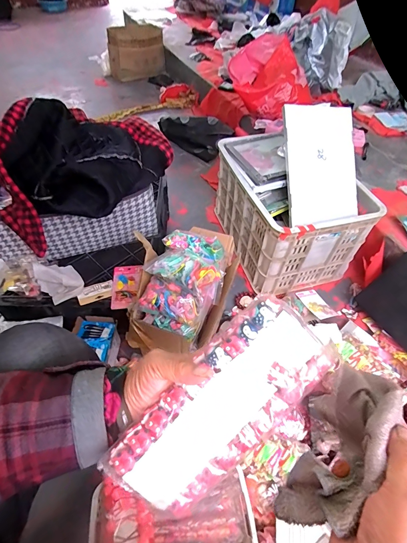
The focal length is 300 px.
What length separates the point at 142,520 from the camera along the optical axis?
1.743 feet

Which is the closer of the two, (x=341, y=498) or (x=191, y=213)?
(x=341, y=498)

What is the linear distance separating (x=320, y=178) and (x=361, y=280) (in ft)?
1.26

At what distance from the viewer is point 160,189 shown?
1.07 meters

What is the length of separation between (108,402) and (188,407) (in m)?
0.08

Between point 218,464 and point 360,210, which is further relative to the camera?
point 360,210

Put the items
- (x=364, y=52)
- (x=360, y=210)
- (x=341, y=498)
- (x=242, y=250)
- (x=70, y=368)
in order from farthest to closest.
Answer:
1. (x=364, y=52)
2. (x=242, y=250)
3. (x=360, y=210)
4. (x=70, y=368)
5. (x=341, y=498)

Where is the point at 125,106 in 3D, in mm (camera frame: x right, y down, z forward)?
(-481, -1021, 1846)

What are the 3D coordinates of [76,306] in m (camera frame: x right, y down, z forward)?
(-0.319, 0.089, 0.752)

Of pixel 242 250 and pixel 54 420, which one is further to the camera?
pixel 242 250

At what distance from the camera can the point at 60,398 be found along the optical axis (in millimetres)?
281

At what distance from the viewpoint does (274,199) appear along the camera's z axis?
92.7cm

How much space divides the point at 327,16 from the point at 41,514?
212.4 centimetres

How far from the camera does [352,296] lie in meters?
1.02

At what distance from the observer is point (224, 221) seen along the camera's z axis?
3.833 feet

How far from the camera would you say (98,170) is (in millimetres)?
637

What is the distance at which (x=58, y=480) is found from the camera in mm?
659

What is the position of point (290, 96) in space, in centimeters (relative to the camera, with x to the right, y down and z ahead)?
(37.3, -74.8, 127.8)

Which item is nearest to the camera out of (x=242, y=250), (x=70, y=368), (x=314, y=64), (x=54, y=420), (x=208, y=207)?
(x=54, y=420)

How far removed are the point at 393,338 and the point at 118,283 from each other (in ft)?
2.64

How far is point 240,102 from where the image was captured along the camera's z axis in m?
1.53

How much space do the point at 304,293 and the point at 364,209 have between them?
31.5cm

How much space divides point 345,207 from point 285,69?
807 millimetres
